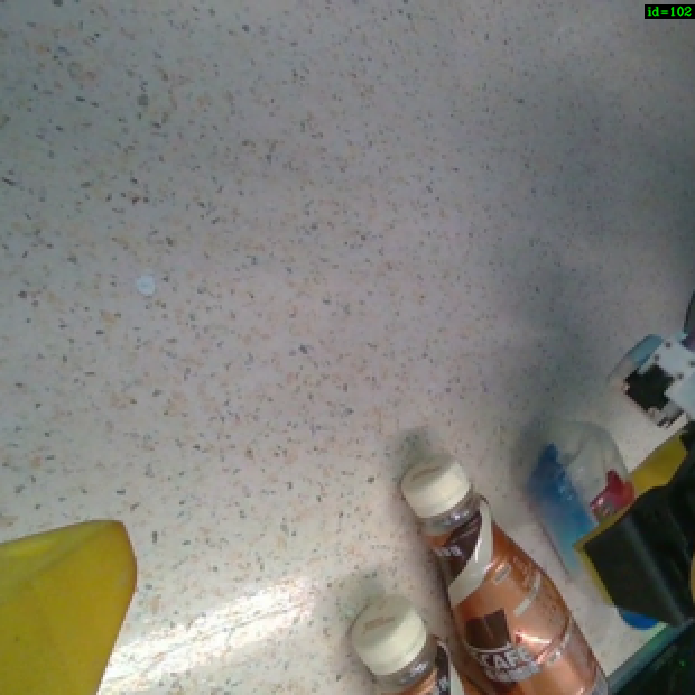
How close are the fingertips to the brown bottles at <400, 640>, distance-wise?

I'd put it at 182 mm.

